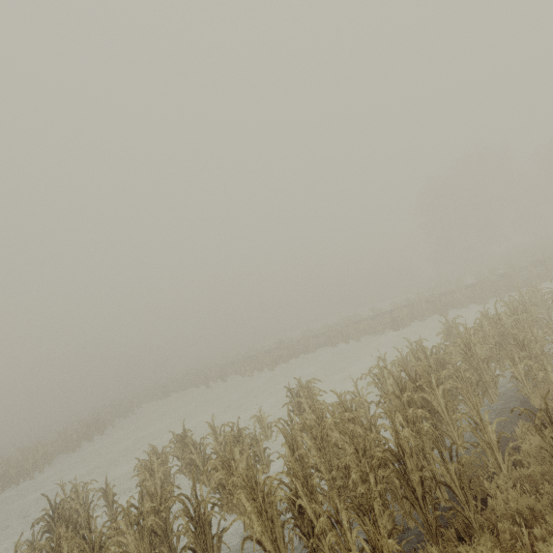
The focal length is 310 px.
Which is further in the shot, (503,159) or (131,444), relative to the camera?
(503,159)

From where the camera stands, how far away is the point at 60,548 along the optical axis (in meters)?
6.22

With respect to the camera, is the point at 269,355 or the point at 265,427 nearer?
the point at 265,427

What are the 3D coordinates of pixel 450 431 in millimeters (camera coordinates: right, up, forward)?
(3757, -3352, 6582)

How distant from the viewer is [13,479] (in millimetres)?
22019

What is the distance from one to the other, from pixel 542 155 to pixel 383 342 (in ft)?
109

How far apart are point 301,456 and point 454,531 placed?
294 cm

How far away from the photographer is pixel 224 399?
76.9 feet

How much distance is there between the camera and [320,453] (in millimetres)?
6116

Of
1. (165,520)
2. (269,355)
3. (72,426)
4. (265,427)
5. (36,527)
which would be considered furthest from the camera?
(72,426)

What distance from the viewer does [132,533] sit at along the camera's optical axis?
5805 mm

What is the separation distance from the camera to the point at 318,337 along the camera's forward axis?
92.6 ft

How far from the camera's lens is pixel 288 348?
29.2 meters

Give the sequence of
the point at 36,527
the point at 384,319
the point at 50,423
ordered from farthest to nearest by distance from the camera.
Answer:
the point at 50,423 → the point at 384,319 → the point at 36,527

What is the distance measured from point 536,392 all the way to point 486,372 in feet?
5.11

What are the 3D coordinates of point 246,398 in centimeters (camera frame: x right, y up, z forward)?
(-198, -822, 2102)

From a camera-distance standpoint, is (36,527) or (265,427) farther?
(36,527)

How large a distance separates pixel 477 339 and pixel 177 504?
10006mm

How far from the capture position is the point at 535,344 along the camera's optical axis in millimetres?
7293
